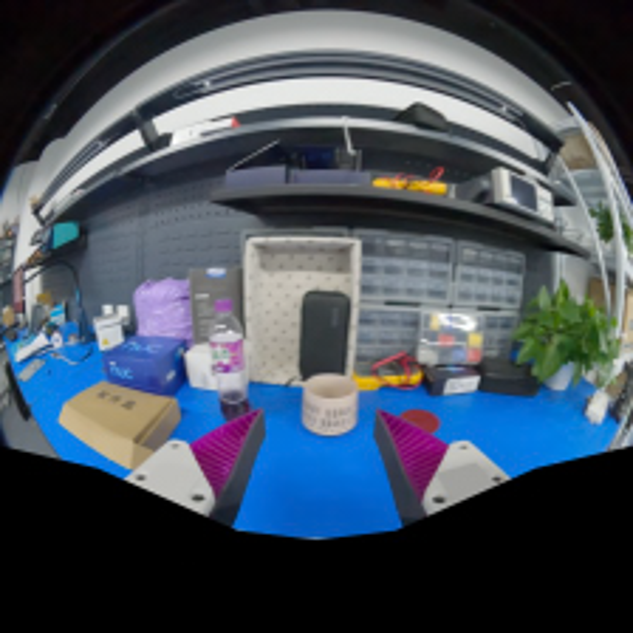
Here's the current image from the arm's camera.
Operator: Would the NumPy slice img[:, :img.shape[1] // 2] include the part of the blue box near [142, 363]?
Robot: yes
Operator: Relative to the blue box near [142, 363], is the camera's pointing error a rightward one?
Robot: yes
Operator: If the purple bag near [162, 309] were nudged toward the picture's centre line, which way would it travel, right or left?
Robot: right
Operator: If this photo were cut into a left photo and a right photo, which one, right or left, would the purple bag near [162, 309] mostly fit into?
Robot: left
